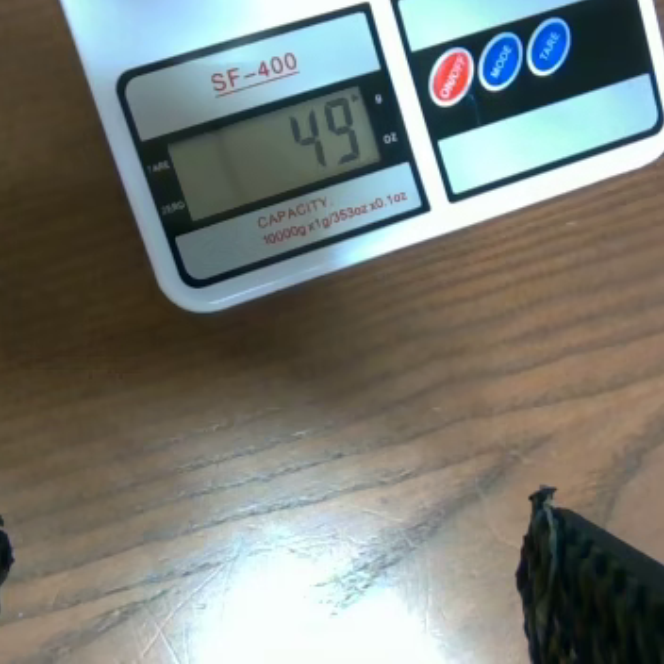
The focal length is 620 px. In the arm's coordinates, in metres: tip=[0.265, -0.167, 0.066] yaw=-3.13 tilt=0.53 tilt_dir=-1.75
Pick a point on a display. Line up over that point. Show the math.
Display: pixel (308, 142)
Spot straight below the gripper: (234, 467)
Error right in the picture ≈ 0.017 m
Error up in the picture ≈ 0.083 m
Picture right, in the arm's axes = (cos(yaw), sin(yaw)) = (cos(-3.13), sin(-3.13)) = (-1.000, -0.012)
Picture up, in the arm's axes = (-sin(yaw), cos(yaw)) = (0.012, -1.000)
Move = error right × picture right + error up × picture up = 0.017 × (-1.000, -0.012) + 0.083 × (0.012, -1.000) = (-0.016, -0.083) m
Target = tip + move = (0.265, -0.167) + (-0.016, -0.083) = (0.249, -0.250) m
Distance to move = √((-0.016)² + (-0.083)²) = 0.085 m
Lined up to begin with (within 0.02 m)? 0.085 ≥ 0.02, so no
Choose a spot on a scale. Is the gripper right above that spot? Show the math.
Scale: pixel (336, 119)
Spot straight below the gripper: (234, 467)
Error right in the picture ≈ 0.024 m
Error up in the picture ≈ 0.089 m
Picture right, in the arm's axes = (cos(yaw), sin(yaw)) = (cos(-3.13), sin(-3.13)) = (-1.000, -0.012)
Picture up, in the arm's axes = (-sin(yaw), cos(yaw)) = (0.012, -1.000)
Move = error right × picture right + error up × picture up = 0.024 × (-1.000, -0.012) + 0.089 × (0.012, -1.000) = (-0.023, -0.089) m
Target = tip + move = (0.265, -0.167) + (-0.023, -0.089) = (0.242, -0.256) m
Distance to move = √((-0.023)² + (-0.089)²) = 0.092 m
Lined up (within 0.02 m)? 0.092 ≥ 0.02, so no
